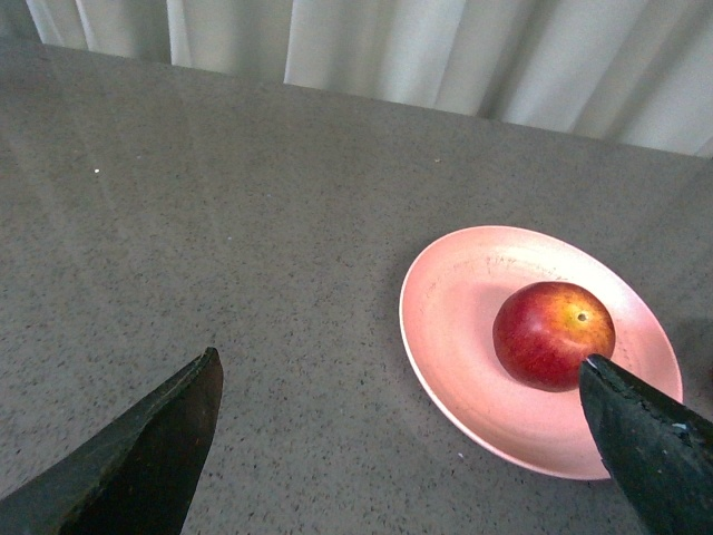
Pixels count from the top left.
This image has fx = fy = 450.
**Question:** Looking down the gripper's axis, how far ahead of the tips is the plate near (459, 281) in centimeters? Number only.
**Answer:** 26.4

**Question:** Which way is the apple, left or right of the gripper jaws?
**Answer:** right

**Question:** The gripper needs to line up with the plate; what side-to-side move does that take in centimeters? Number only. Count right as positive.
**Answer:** +8.4

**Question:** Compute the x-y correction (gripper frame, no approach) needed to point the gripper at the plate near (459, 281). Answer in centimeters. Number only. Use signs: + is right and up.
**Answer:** +8.4, -13.5

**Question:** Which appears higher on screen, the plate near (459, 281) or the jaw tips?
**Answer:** the plate near (459, 281)

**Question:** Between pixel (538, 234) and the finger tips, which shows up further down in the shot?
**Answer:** the finger tips

